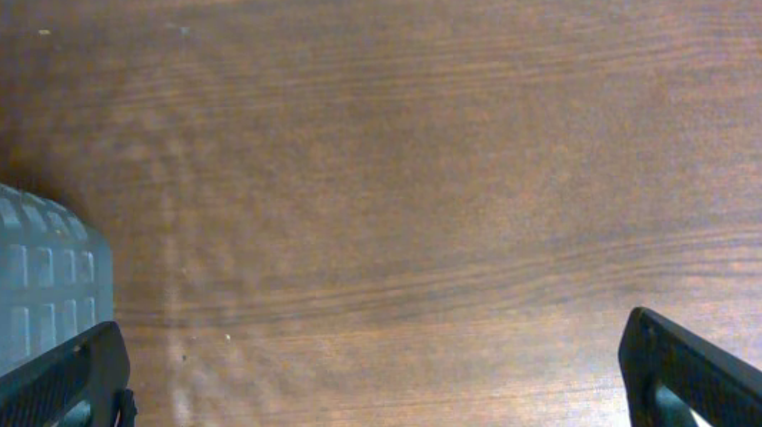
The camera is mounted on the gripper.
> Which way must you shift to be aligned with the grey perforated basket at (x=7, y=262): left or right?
left
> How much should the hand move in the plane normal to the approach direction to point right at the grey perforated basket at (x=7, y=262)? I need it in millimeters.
left 185 millimeters / down 70 millimeters
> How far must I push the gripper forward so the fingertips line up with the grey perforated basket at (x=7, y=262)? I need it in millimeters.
around 126 millimeters
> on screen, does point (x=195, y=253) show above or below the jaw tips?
above
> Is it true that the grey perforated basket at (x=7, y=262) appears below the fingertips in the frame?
no
